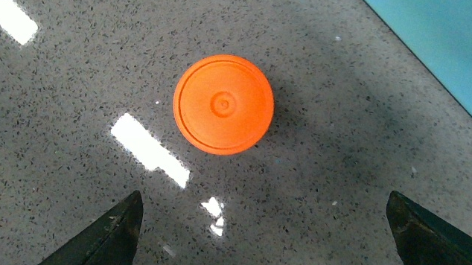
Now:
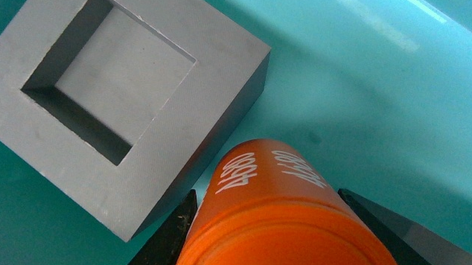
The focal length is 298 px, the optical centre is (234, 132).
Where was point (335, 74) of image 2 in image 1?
out of view
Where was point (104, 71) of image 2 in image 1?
out of view
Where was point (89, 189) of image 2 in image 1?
out of view
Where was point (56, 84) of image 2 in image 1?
out of view
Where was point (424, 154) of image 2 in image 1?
out of view
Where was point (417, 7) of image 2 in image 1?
out of view
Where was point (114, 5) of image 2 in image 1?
out of view
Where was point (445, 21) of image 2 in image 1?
out of view
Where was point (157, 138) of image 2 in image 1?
out of view
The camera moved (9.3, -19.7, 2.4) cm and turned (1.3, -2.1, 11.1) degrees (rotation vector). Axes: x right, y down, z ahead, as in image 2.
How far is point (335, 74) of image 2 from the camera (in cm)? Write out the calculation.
In image 1: out of view, so can't triangulate
Estimated depth ≈ 18.3 cm
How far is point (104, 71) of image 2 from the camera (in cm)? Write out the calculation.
In image 1: out of view, so can't triangulate
Estimated depth ≈ 12.6 cm
